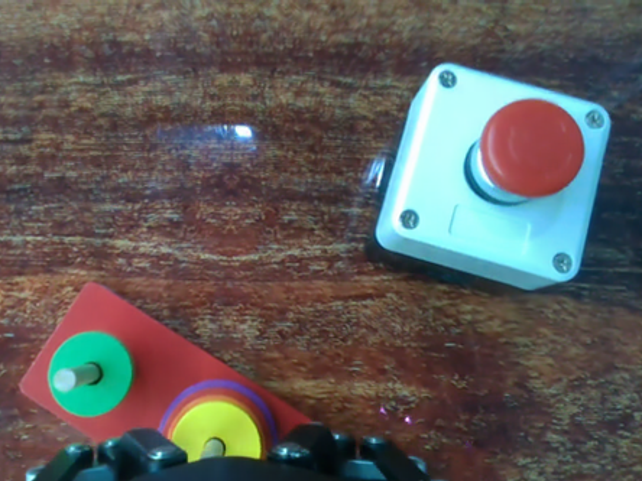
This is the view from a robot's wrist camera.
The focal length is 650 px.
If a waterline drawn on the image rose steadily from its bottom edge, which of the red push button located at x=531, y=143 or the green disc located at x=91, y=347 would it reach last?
the red push button
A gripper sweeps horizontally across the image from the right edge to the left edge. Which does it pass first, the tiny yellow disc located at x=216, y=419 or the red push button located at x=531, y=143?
the red push button
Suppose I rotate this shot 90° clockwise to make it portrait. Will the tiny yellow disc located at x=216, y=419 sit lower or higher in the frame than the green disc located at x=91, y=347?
lower
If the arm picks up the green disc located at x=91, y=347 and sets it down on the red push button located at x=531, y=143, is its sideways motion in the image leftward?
no
